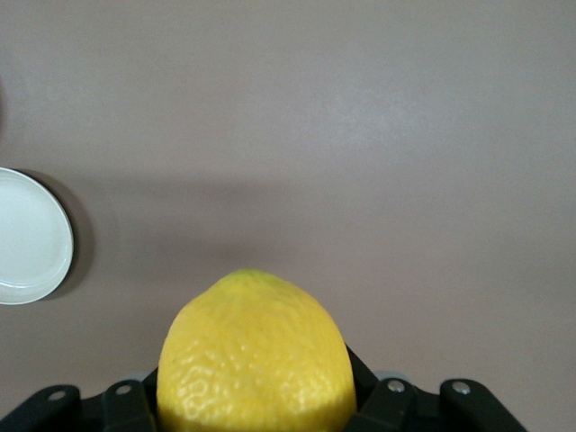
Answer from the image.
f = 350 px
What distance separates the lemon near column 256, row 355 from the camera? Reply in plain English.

From where the picture was taken, the lemon near column 256, row 355 is about 4 inches away.

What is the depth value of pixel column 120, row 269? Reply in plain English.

The depth of pixel column 120, row 269 is 20 inches.

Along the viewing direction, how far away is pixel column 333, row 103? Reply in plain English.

The camera sees pixel column 333, row 103 at a depth of 18 inches.

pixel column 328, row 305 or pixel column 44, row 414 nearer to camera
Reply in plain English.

In the depth comparison of pixel column 328, row 305 and pixel column 44, row 414, the closer one is pixel column 44, row 414.

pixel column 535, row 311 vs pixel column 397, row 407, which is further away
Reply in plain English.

Between pixel column 535, row 311 and pixel column 397, row 407, the object deeper in the scene is pixel column 535, row 311.

